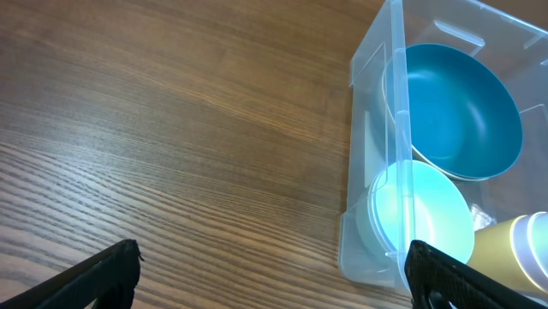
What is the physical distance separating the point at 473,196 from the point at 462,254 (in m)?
0.168

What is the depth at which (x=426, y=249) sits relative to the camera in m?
0.084

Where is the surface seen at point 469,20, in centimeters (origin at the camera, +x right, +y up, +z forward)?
(27.3, 18.9, 38.5)

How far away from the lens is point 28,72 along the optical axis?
30.8 cm

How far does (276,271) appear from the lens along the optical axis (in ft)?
0.957

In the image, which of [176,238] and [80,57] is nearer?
[176,238]

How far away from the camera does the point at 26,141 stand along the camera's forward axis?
0.916ft

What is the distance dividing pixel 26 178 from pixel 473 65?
1.845 feet

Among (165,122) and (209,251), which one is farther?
(165,122)

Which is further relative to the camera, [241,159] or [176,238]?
[241,159]

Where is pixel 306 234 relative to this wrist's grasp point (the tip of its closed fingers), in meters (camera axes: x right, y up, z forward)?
(0.037, -0.056, 0.221)

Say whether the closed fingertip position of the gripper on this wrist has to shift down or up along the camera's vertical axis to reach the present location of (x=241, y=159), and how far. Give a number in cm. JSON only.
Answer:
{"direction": "up", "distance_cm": 2.9}

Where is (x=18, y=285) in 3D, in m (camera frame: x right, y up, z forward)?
(-0.216, -0.110, 0.233)

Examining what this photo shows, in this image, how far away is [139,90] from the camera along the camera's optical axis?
0.335 meters

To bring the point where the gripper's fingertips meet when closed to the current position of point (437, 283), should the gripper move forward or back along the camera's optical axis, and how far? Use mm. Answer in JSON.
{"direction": "back", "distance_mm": 17}

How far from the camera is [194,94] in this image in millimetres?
352

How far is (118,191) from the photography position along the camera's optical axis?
28.3 cm

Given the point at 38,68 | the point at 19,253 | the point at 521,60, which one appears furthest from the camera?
the point at 521,60

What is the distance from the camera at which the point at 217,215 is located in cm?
29.9

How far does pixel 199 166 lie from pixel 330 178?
0.162m

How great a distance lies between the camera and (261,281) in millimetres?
284

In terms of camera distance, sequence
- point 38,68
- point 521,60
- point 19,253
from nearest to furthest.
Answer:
point 19,253 < point 38,68 < point 521,60

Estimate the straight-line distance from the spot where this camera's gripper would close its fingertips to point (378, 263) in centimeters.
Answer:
19.1

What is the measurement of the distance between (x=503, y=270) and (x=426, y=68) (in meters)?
0.281

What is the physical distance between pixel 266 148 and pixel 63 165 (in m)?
0.216

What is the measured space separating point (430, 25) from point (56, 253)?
523 millimetres

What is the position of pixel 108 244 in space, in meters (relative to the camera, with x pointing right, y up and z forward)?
(-0.158, -0.084, 0.262)
